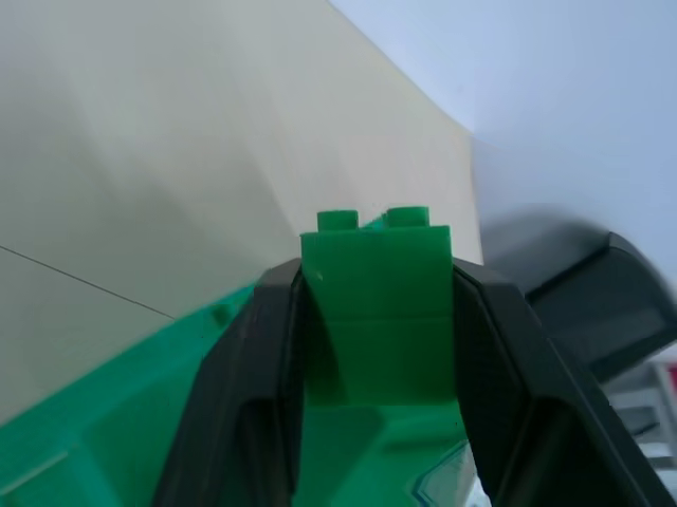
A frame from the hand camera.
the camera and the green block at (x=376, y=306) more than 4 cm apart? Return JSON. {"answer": true}
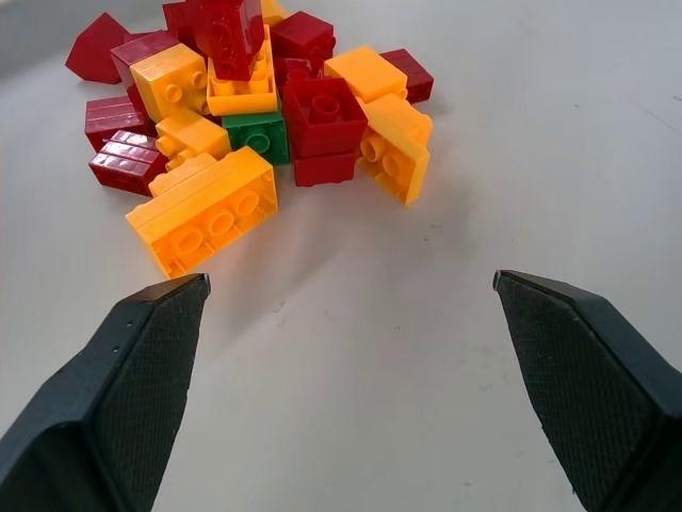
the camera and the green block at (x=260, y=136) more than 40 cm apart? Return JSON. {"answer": false}
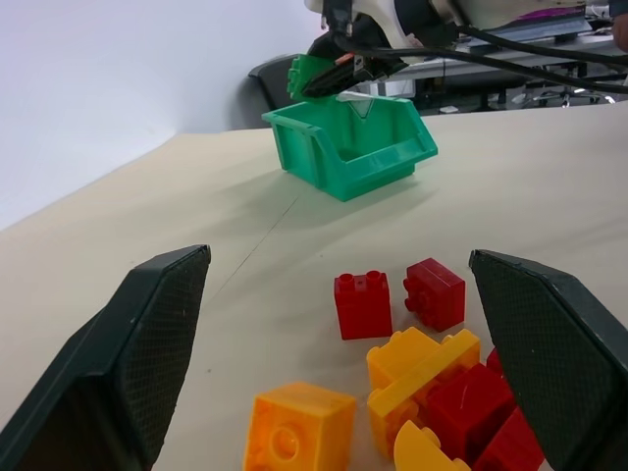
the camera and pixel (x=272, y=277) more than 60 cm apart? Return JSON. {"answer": false}
